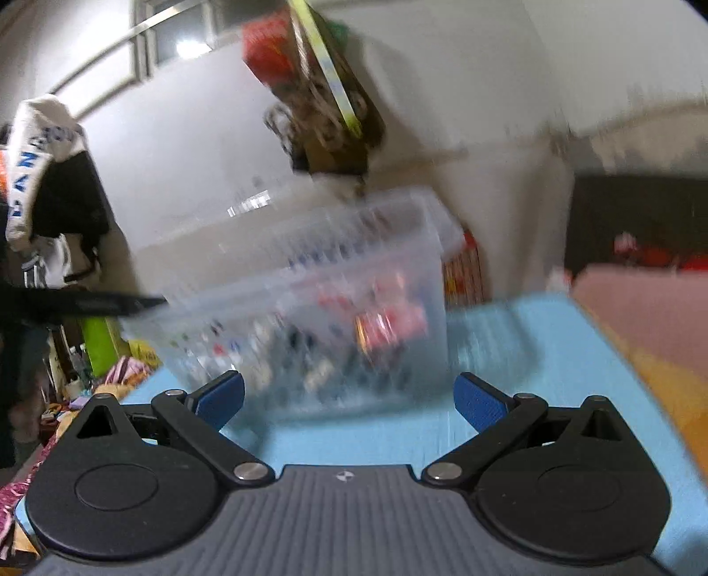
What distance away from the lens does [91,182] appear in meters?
0.960

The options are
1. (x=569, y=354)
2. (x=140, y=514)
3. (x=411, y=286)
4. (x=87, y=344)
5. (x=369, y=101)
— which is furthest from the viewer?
(x=87, y=344)

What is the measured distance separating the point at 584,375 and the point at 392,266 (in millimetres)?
169

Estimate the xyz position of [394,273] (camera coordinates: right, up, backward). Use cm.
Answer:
(2.5, 1.3, -18.9)

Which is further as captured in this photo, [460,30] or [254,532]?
[460,30]

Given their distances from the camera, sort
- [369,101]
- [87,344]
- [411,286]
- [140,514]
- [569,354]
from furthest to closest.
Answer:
[87,344] > [369,101] > [569,354] > [411,286] > [140,514]

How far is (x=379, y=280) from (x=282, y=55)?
913mm

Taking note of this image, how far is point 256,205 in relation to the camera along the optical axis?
3.448 feet

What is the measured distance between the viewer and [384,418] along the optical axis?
0.768 feet

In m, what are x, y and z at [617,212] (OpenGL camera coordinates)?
(0.821, 0.258, -0.747)

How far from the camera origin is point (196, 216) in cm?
106.0

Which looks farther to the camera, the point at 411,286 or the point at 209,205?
the point at 209,205

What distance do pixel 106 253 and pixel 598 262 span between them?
6.030ft

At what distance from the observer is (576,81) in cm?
76.4

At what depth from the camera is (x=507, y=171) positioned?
100.4 centimetres

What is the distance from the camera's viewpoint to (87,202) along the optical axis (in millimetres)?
934

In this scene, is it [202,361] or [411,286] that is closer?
[411,286]

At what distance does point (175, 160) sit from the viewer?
1.002m

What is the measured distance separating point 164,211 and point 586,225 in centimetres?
151.6

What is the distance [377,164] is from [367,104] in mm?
285

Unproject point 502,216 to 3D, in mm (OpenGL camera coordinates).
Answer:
(532, 280, -1052)

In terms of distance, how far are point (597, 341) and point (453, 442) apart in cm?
16.0

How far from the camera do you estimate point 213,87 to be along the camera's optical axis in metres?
0.931
